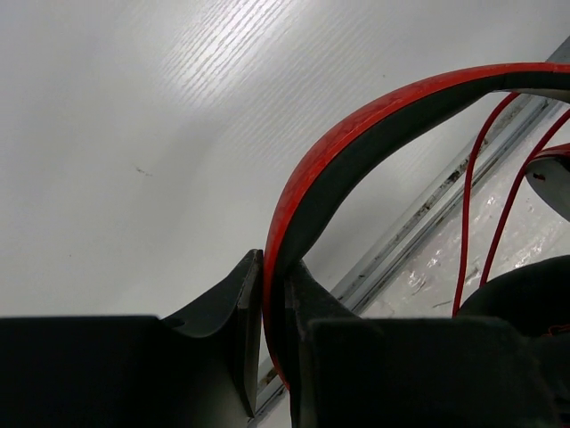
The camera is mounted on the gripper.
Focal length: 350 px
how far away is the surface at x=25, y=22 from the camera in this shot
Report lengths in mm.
approx. 261 mm
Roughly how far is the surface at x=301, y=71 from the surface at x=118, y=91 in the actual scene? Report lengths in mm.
approx. 146 mm
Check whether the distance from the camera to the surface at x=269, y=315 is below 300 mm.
yes
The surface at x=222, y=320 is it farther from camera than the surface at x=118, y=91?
no
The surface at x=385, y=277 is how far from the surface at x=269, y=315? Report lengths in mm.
approx. 213 mm
